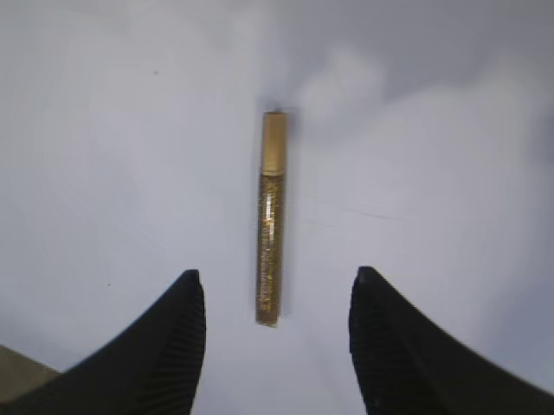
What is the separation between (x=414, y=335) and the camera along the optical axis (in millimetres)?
83

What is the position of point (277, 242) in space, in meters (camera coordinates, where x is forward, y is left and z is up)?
(0.239, 0.001, -0.029)

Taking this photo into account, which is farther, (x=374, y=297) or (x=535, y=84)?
(x=535, y=84)

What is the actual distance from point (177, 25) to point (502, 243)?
0.203 meters

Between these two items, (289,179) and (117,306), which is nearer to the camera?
(289,179)

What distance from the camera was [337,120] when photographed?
21.9cm

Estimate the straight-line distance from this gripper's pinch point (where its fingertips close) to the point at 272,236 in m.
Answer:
0.116

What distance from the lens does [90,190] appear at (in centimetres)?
27.5

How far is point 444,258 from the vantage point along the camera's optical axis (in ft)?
0.747

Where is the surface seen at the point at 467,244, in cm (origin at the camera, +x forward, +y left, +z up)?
(22.2, -9.8, -2.8)

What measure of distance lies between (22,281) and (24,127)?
0.120 metres

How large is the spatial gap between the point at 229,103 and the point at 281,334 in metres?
0.148

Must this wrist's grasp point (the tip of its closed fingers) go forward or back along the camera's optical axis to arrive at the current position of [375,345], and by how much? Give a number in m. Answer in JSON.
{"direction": "back", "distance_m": 0.026}

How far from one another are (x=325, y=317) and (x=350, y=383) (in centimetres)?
4.9

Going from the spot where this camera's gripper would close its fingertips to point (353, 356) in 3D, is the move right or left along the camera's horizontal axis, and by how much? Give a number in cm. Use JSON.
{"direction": "right", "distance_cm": 2.1}

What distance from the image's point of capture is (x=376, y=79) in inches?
8.18

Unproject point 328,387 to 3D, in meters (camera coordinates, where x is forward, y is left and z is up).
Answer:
(0.275, -0.032, -0.127)

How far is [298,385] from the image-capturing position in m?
0.281

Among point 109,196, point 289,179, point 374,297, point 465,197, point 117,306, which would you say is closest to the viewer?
point 374,297

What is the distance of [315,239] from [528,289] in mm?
112

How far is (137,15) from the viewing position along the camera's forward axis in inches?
9.07

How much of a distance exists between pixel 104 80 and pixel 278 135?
0.362 feet

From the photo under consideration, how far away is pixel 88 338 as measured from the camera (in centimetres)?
31.8

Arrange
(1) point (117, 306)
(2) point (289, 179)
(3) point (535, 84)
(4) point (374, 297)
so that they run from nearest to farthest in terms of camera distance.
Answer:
(4) point (374, 297)
(3) point (535, 84)
(2) point (289, 179)
(1) point (117, 306)

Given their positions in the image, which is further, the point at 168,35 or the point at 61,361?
the point at 61,361

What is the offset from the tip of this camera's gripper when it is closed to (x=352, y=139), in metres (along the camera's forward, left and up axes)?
(0.099, -0.039, 0.052)

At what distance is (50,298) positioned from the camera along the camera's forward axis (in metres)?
0.315
